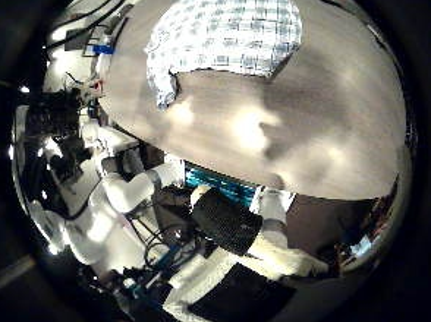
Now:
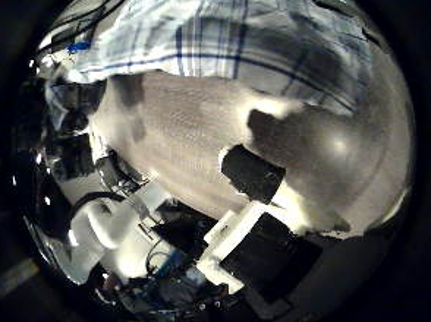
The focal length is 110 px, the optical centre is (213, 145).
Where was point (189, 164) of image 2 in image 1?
[205, 127]
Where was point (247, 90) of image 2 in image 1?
[234, 85]
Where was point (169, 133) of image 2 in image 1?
[194, 110]
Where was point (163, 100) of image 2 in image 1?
[193, 92]
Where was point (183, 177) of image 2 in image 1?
[199, 138]
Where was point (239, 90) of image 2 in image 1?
[231, 85]
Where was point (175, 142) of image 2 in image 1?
[197, 115]
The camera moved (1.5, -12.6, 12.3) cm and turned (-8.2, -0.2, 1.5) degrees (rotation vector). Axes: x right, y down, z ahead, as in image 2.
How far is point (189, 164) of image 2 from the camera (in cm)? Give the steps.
In image 1: (205, 127)
Lens distortion: small
Corrected for the turn = (205, 127) rotated by (8.2, 0.2, -1.5) degrees = (204, 111)
Parallax in y = 111 - 164 = -53 px
Pixels from centre = 111 - 145 = -34 px
Depth = (focal length · move down - pixels from centre · move ahead) / parallax = (110 · (-12.6) - (-34) · 12.3) / (-53) = (-1386 - (-418.2)) / (-53) = -967.8 / (-53) = 18.3 cm
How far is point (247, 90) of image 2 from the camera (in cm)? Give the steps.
In image 1: (234, 85)
Lens distortion: too large to triangulate
Depth ≈ 10.2 cm
